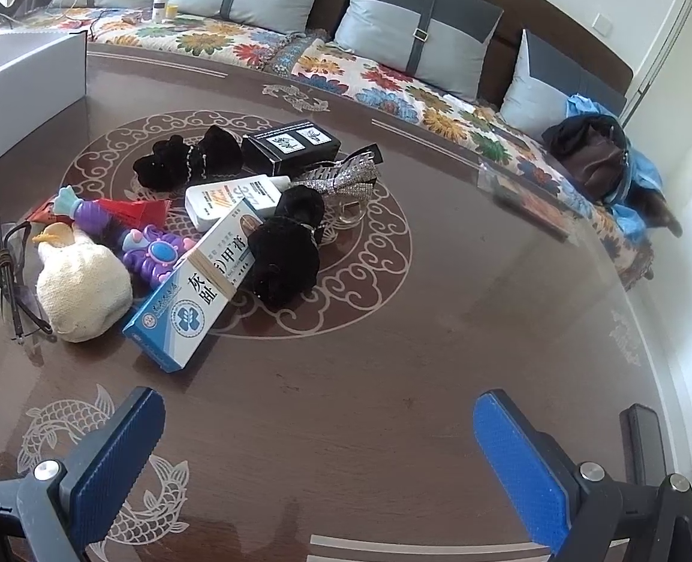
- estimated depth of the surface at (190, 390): 0.21 metres.
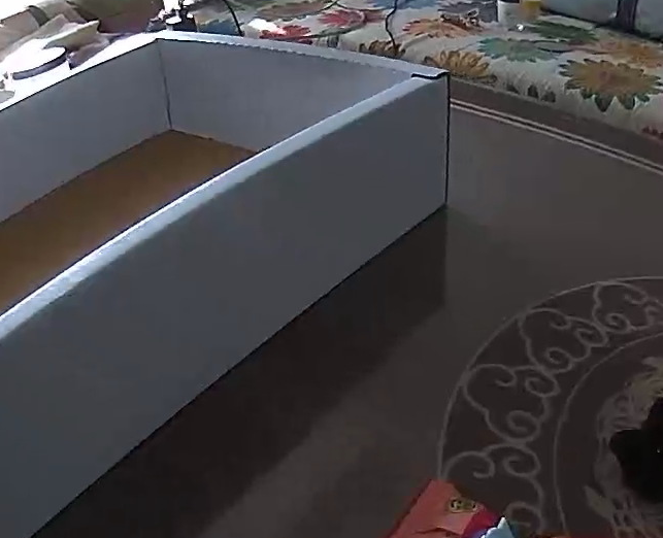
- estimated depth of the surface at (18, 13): 1.25 metres.
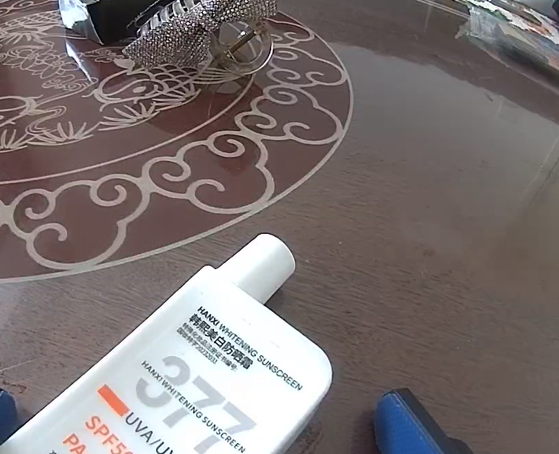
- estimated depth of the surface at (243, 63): 0.24 metres.
